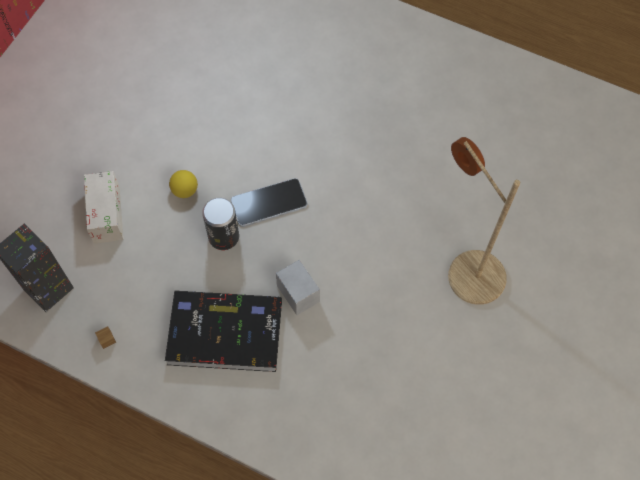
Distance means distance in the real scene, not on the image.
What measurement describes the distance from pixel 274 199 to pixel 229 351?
35.9 cm

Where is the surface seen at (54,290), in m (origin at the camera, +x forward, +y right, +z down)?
(1.844, -0.532, 0.101)

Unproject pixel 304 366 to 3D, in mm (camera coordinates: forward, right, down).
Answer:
(1835, -31, 252)

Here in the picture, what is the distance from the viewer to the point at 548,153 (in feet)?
6.712

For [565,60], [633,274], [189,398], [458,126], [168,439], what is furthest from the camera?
[565,60]

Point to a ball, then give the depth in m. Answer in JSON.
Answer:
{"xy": [183, 184], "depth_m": 1.942}

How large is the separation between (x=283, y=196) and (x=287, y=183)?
3.3 cm

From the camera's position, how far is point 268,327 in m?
1.838

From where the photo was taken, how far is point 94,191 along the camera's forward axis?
1.919m

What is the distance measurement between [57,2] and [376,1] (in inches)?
30.20

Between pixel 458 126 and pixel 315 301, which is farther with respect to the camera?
pixel 458 126

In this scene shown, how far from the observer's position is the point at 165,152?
6.692ft

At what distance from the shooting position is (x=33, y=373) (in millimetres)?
2677

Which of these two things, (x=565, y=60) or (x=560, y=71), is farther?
(x=565, y=60)

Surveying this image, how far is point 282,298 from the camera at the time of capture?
189.6 cm

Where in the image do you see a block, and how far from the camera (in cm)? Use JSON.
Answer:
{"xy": [298, 287], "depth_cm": 183.1}

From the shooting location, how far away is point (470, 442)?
5.818ft

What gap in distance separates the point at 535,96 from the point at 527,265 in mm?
426

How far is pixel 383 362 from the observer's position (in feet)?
6.035
